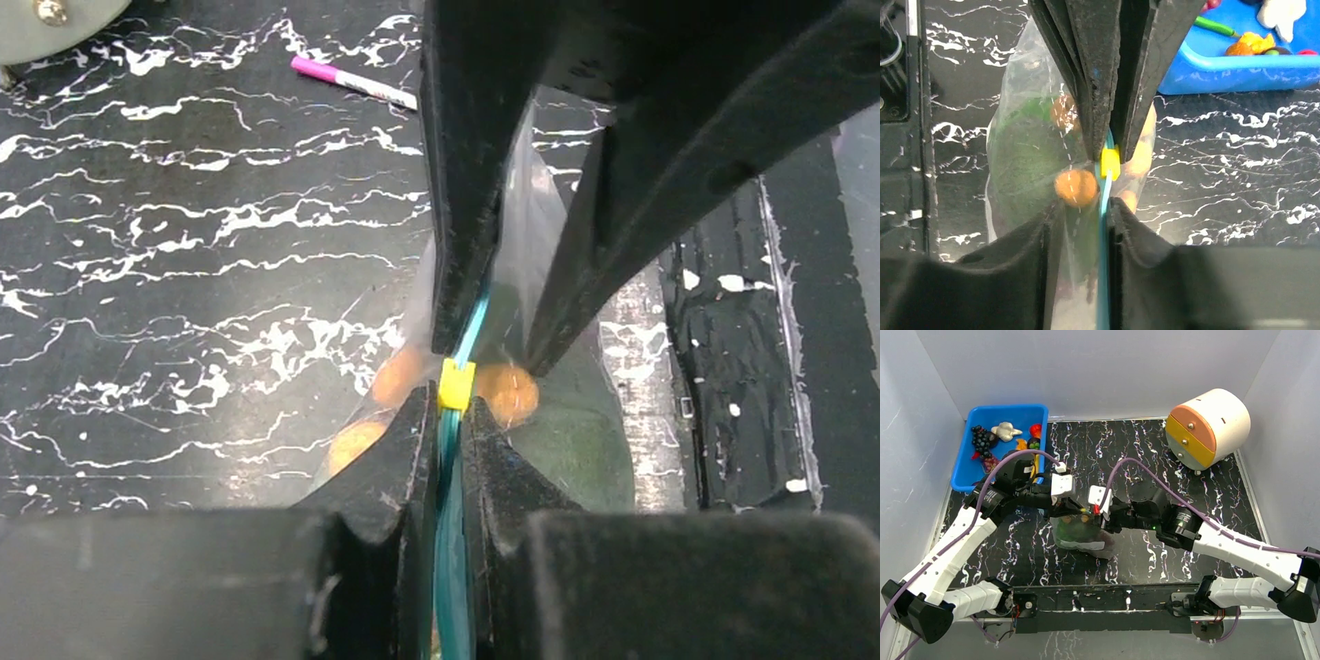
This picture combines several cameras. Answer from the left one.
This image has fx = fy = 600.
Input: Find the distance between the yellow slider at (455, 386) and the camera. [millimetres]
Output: About 139 millimetres
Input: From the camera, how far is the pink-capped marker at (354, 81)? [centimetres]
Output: About 48.0 centimetres
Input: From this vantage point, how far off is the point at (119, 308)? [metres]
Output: About 0.454 metres
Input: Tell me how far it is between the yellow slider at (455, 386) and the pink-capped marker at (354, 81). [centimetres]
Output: About 40.9 centimetres
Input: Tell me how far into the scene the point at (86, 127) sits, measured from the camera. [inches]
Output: About 20.0 inches
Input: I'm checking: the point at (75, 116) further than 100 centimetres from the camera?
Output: No
